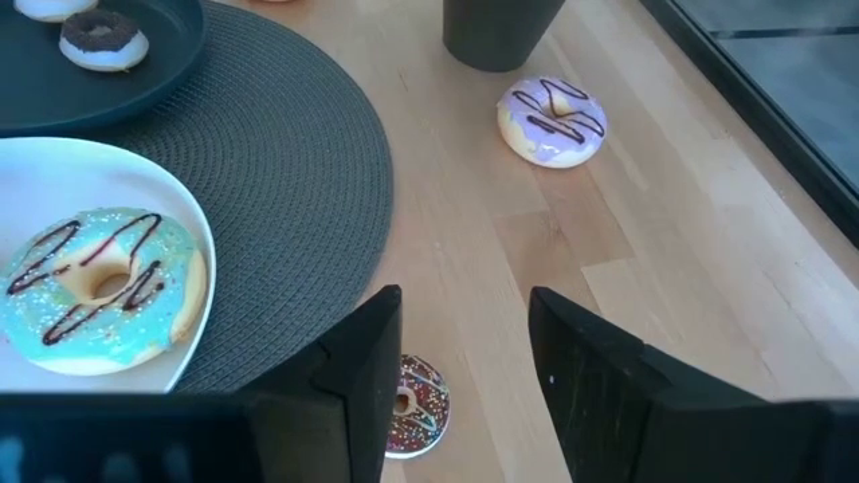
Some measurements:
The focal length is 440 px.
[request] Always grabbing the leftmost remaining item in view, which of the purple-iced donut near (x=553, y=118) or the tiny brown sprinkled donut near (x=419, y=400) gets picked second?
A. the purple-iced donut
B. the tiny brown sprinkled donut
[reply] A. the purple-iced donut
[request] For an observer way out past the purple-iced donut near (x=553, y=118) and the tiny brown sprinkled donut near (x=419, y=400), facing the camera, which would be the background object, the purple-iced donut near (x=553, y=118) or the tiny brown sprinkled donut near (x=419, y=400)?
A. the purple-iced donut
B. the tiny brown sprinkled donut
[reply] B. the tiny brown sprinkled donut
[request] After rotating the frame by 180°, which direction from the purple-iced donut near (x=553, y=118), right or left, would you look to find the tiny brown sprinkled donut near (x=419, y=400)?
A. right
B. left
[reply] A. right
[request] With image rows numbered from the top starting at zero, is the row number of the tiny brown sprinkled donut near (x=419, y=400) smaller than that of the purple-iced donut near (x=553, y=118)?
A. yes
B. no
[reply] B. no
